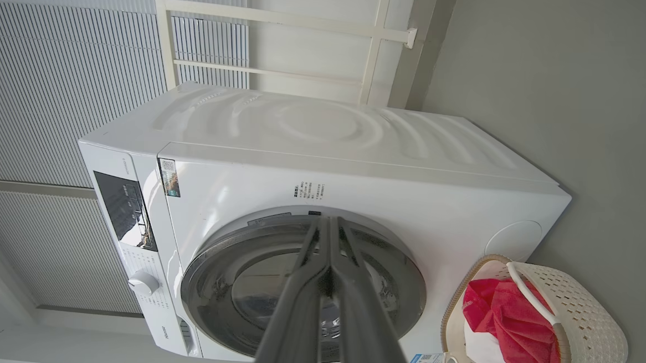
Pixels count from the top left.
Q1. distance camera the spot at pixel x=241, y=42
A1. ~119.1 cm.

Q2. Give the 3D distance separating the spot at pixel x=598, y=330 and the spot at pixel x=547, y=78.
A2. ~47.4 cm.

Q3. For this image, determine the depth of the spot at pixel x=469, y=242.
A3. ~47.6 cm.

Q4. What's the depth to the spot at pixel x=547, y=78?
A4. ~55.8 cm.

